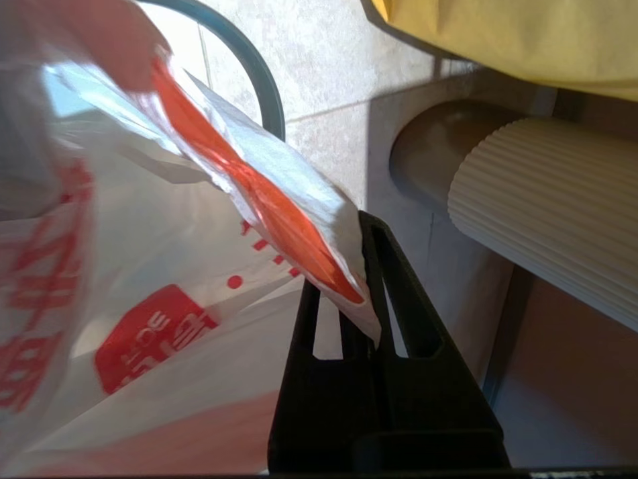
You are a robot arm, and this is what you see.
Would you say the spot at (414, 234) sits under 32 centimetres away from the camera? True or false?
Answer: False
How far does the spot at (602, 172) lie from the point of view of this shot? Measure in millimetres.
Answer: Roughly 375 millimetres
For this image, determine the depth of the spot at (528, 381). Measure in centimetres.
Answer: Roughly 90.7 centimetres
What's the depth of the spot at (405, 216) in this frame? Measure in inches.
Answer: Roughly 24.2 inches
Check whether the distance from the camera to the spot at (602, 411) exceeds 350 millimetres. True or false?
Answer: True
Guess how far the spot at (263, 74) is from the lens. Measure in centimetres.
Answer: Roughly 40.4 centimetres
